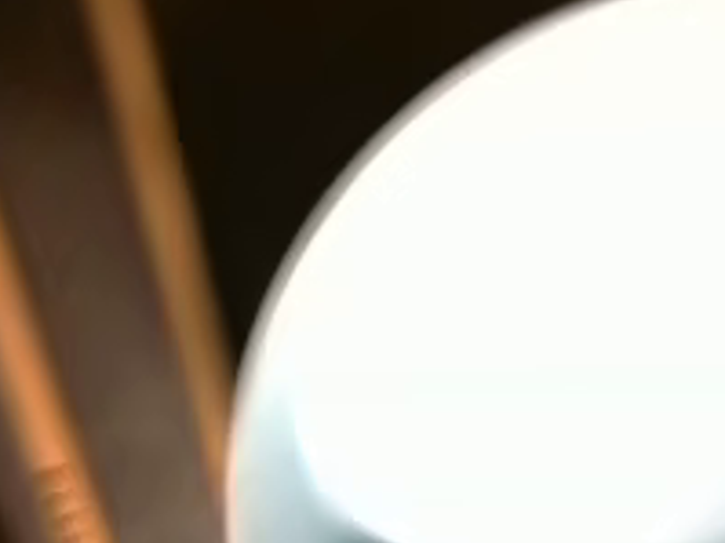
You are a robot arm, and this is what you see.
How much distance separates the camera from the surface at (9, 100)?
0.170 meters
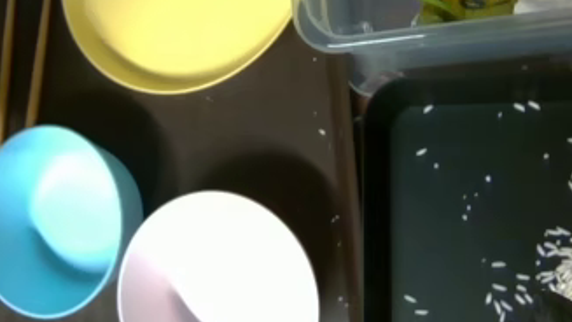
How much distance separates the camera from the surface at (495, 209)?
0.317 meters
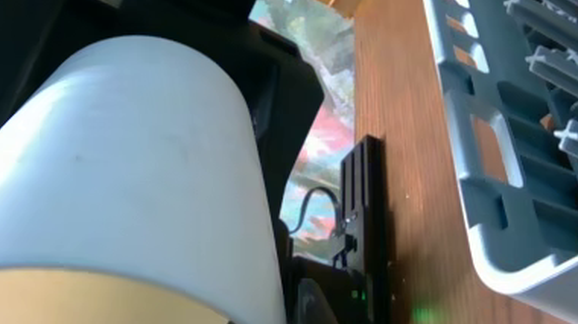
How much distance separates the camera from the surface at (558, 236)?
0.256 meters
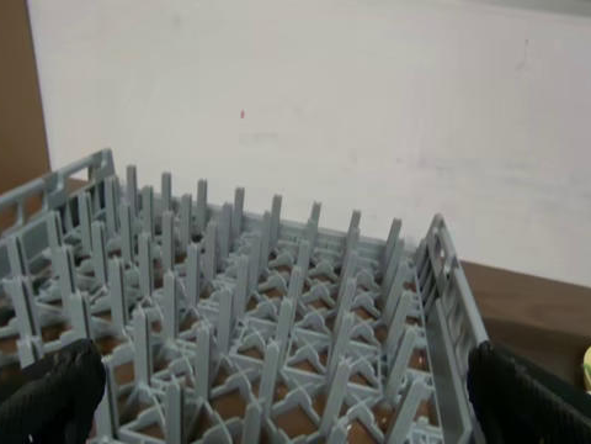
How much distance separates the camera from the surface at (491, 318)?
0.504 meters
